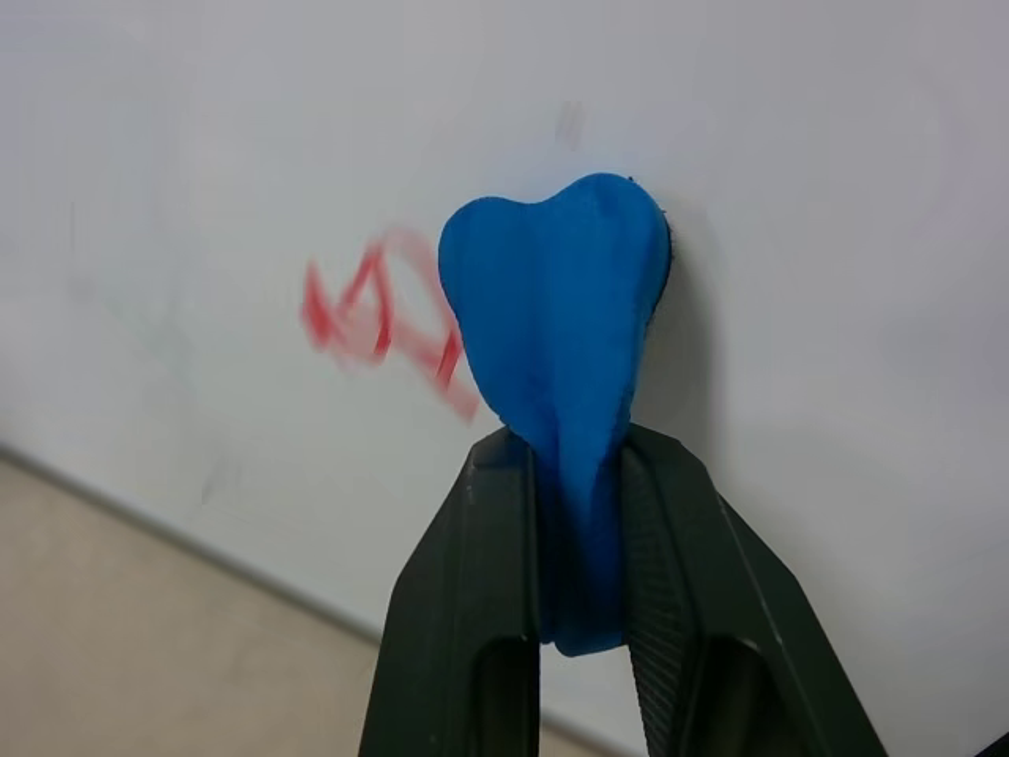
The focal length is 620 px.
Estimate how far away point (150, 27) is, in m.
0.113
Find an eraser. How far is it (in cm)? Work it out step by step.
Pixel: (555, 314)
Endpoints: (543, 201), (622, 573)
Span in pixels = √((622 − 543)² + (573 − 201)²) = 380 px
Real span ≈ 5.5 cm
Depth = focal length × real span / span in pixels = 620 × 5.5 / 380 = 9.0 cm
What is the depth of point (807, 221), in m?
0.093
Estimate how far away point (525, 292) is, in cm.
9.4
